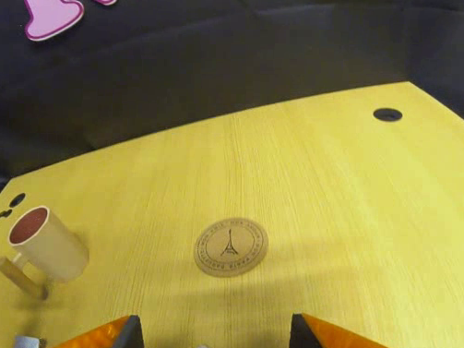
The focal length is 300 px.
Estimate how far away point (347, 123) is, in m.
0.452
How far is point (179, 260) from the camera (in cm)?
34.6
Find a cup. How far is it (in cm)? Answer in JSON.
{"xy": [42, 241], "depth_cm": 32.9}
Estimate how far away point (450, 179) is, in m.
0.283
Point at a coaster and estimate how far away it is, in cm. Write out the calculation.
Pixel: (232, 243)
Edge pixels: (195, 247), (267, 247)
Size in pixels = 267 - 195 = 72 px
Real size: about 8.7 cm
Distance from the camera = focal length * real size / size in pixels = 300 * 8.7 / 72 = 36.2 cm
